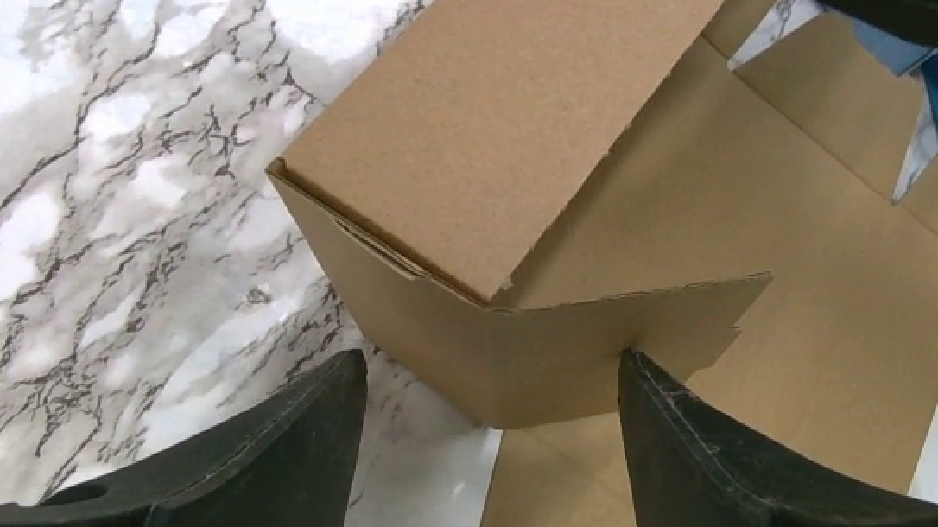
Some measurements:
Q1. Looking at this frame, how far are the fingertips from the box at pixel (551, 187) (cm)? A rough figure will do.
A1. 4

